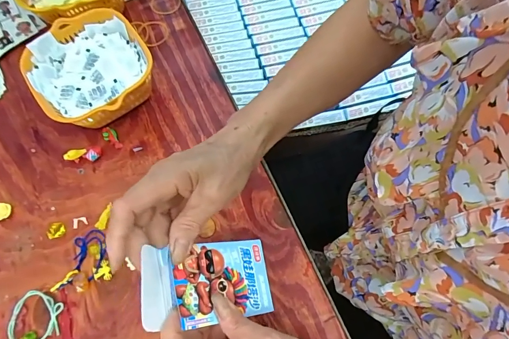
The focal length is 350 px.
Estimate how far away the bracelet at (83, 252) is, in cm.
39.2
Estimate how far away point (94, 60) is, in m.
0.403
